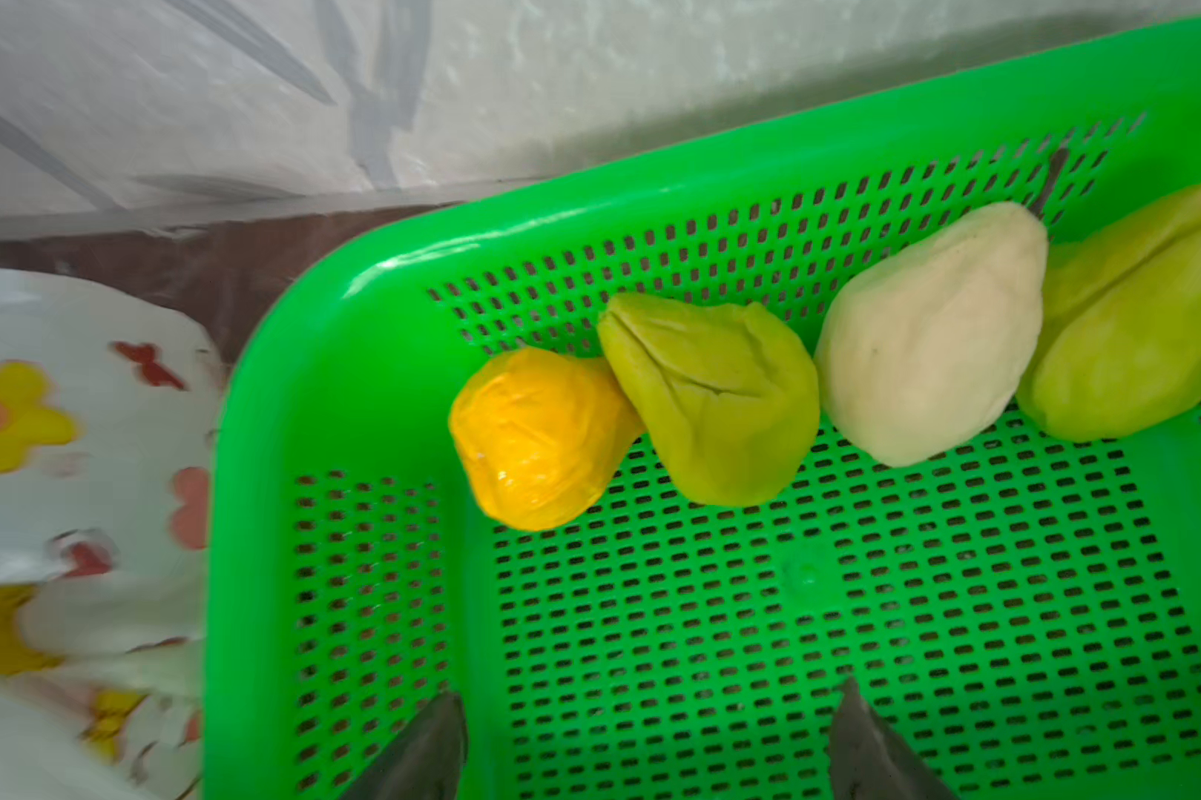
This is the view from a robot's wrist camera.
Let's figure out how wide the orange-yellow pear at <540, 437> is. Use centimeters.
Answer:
6.5
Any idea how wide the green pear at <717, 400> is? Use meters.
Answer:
0.062
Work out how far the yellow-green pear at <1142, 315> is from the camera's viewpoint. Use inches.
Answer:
6.4
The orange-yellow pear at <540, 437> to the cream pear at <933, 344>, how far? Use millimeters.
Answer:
133
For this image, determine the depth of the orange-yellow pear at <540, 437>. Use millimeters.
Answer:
174
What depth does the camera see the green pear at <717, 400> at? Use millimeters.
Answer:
173
